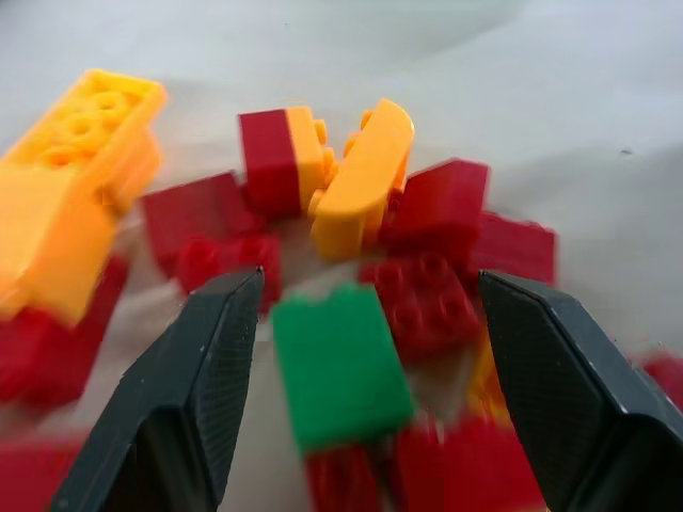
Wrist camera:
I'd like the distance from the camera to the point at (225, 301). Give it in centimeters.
It's 7.5 centimeters away.
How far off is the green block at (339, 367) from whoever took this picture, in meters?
Depth: 0.112 meters.
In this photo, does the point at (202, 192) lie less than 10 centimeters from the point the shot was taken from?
no
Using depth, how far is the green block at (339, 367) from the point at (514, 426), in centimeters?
Roughly 4.6 centimeters.
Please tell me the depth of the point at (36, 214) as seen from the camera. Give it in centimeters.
12.3 centimeters.
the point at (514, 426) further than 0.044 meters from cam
yes
